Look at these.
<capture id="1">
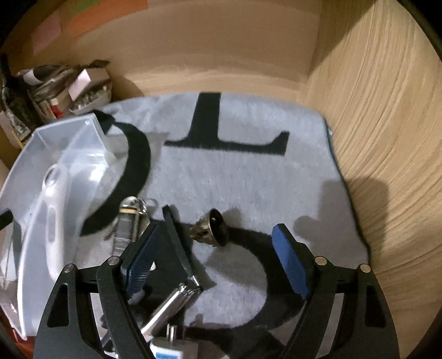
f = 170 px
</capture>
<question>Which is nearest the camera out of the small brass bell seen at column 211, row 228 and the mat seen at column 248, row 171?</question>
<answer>the small brass bell</answer>
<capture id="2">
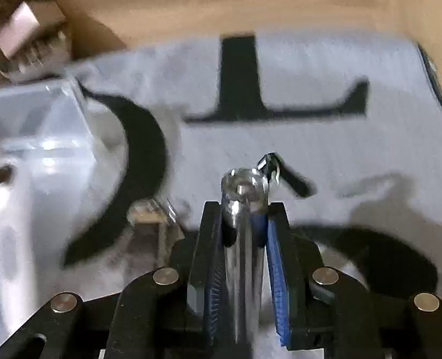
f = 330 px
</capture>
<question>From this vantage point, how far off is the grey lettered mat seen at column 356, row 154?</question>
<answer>24.3 cm</answer>
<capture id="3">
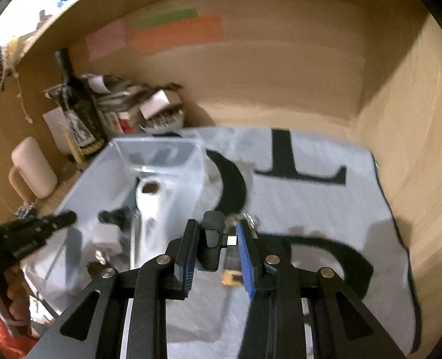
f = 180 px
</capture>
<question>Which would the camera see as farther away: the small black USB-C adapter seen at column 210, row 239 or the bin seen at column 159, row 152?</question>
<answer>the bin</answer>
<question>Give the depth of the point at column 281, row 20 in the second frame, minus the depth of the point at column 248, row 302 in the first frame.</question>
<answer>26.8 cm</answer>
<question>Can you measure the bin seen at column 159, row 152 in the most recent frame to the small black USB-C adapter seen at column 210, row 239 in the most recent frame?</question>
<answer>19.5 cm</answer>
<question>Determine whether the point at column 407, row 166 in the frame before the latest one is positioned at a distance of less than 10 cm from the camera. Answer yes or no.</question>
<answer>no</answer>
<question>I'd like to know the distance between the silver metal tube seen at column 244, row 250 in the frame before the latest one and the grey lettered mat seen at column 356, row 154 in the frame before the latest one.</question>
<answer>16.6 cm</answer>
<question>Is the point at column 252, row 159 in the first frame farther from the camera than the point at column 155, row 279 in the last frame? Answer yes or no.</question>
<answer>yes</answer>
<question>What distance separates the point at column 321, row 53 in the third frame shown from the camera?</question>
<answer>26.5 cm</answer>
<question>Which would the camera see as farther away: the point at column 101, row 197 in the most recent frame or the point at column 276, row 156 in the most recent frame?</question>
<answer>the point at column 276, row 156 in the most recent frame</answer>
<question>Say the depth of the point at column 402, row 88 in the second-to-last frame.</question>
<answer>27.1 cm</answer>
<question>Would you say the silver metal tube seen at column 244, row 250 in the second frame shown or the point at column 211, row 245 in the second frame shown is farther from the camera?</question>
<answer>the silver metal tube seen at column 244, row 250 in the second frame shown</answer>
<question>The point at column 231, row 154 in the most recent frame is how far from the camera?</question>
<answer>33.4 cm</answer>
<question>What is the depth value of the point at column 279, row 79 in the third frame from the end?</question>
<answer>28.8 cm</answer>
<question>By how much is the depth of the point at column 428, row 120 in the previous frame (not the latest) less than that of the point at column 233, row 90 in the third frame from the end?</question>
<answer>7.6 cm</answer>
